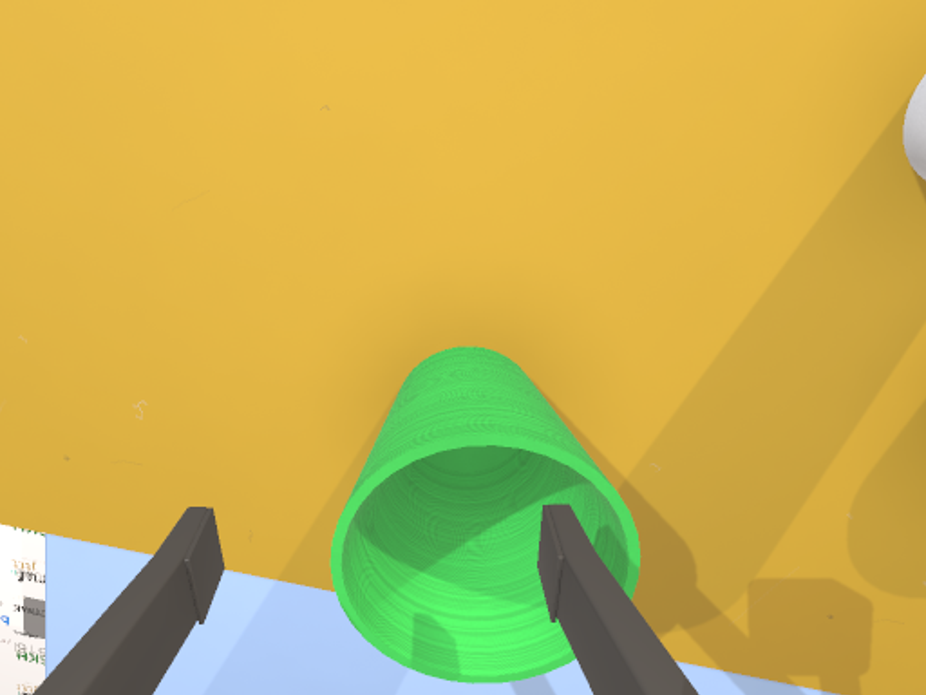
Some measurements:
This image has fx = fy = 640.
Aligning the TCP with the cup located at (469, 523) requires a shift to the right.
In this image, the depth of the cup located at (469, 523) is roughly 0.238 meters.
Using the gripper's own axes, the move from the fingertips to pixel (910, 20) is 0.160 meters to the right, 0.110 meters up and 0.114 meters forward.
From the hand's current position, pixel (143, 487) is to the left.
